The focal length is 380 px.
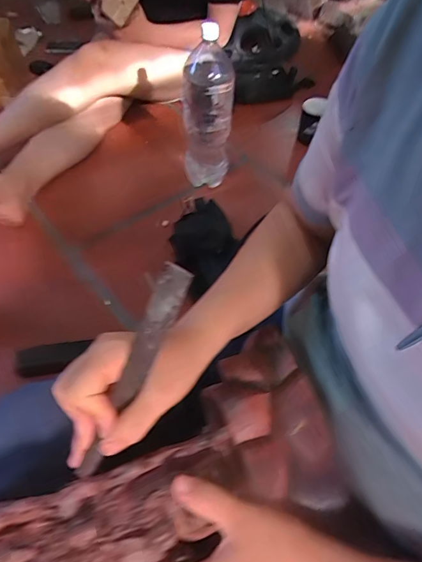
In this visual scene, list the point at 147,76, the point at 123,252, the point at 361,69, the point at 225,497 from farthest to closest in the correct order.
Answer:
1. the point at 147,76
2. the point at 123,252
3. the point at 225,497
4. the point at 361,69

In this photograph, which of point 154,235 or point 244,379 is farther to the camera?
point 154,235

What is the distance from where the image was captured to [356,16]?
1324 millimetres

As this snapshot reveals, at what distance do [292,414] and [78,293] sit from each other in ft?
1.591

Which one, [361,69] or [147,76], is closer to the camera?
[361,69]

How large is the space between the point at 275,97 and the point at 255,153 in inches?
14.41

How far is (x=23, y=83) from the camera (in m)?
1.071

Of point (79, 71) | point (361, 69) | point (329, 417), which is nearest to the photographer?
point (361, 69)

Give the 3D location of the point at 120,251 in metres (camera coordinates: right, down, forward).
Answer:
(-0.183, -0.061, 0.772)

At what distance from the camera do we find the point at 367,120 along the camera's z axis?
234mm

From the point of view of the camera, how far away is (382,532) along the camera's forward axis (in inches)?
12.06

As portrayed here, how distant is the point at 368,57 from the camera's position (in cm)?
23.6

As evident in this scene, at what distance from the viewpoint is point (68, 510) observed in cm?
27.6

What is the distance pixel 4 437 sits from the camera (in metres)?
0.342

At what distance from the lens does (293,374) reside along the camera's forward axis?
33.6cm

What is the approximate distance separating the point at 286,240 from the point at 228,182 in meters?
0.588

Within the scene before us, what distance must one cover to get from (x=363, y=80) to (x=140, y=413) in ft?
0.875

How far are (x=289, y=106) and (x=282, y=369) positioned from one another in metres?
0.982

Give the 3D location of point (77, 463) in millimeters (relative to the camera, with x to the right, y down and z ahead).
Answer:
(-100, 137, 285)

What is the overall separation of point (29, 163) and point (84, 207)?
5.76 inches

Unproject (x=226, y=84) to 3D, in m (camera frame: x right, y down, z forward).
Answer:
(0.031, -0.373, 0.712)

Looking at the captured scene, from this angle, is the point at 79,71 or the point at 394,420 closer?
the point at 394,420

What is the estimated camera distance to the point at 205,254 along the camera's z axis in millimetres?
699
